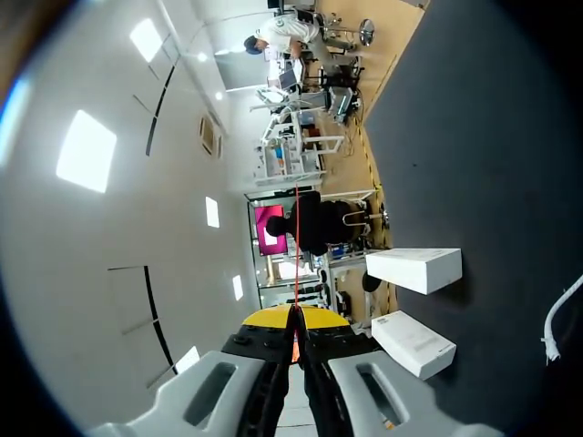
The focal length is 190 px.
Please report the distance between the lens and the surface at [246, 204]. Tell me briefly.
Answer:
I'd estimate 6.06 metres.
Please report the distance between the lens and the surface at [236, 145]. Tell me briefly.
Answer:
I'd estimate 4.83 metres.
Please report the distance between the lens and the surface at [206, 309]. Tell me briefly.
Answer:
I'd estimate 2.75 metres.
